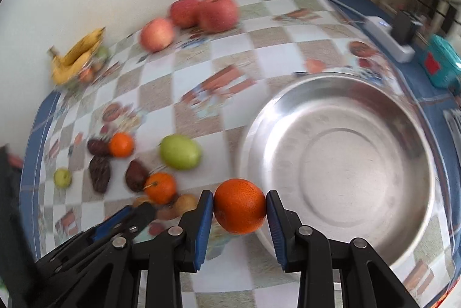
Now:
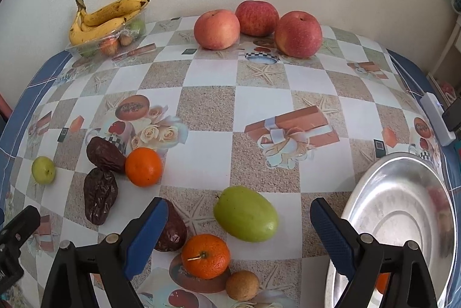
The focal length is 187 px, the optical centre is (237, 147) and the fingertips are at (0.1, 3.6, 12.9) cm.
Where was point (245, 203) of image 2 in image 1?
[170, 142]
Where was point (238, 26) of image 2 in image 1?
[169, 27]
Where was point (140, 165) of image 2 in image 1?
[117, 143]
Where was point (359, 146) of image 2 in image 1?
[278, 82]
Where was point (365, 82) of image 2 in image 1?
[288, 28]
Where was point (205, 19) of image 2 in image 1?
[144, 31]
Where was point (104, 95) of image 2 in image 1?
[92, 111]
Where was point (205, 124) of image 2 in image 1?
[156, 105]
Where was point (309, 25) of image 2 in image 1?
[219, 3]
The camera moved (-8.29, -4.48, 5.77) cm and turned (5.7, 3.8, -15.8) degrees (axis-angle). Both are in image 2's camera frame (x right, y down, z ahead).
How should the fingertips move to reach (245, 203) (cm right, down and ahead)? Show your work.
Same point in image 1: (170, 142)
Lens distortion: small
Corrected for the turn = (170, 142) rotated by (-5.7, -3.8, 15.8) degrees = (157, 140)
Shift in x = 157 - 245 = -88 px
Pixels from centre = 157 - 237 = -80 px
Depth = (focal length * move right - pixels from centre * move ahead) / shift = (187 * (-8.29) - (-80) * 5.77) / (-88) = (-1550.23 - (-461.6)) / (-88) = -1088.63 / (-88) = 12.4 cm
Right of the camera = (x - centre x) * depth / focal length = (245 - 237) * 12.4 / 187 = 0.5 cm
Down from the camera = (y - centre y) * depth / focal length = (203 - 147) * 12.4 / 187 = 3.7 cm
Offset = (right, down, depth) - fingertips = (0.5, 3.7, 12.4) - (0.1, 3.6, 12.9) = (0.4, 0.1, -0.5) cm
If I closed now, would that point be between the fingertips? yes
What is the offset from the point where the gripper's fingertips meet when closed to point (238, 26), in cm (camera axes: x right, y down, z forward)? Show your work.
Same point in image 1: (169, 27)
Lens distortion: too large to triangulate
Estimated depth: about 23.4 cm
Right of the camera: about 0.0 cm
Down from the camera: about -17.8 cm
Offset = (right, down, depth) - fingertips = (0.0, -17.8, 23.4) - (0.1, 3.6, 12.9) = (-0.1, -21.4, 10.5) cm
If I closed now, would that point be between the fingertips? no
